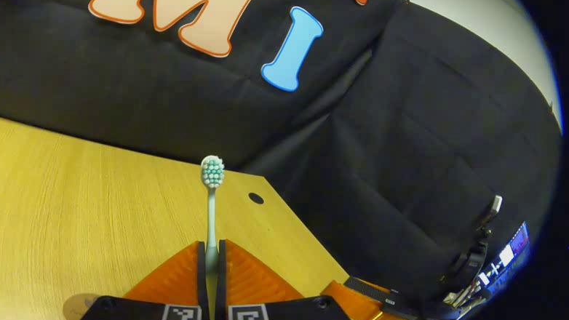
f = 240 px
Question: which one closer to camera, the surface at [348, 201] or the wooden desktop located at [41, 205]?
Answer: wooden desktop located at [41, 205]

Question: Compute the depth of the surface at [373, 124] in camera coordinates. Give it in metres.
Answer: 0.854

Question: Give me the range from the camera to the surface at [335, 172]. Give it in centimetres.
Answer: 92.0

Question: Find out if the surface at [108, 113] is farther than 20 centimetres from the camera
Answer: yes

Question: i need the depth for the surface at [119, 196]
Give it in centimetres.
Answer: 35.9

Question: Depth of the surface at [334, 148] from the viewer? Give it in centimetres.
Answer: 91.9

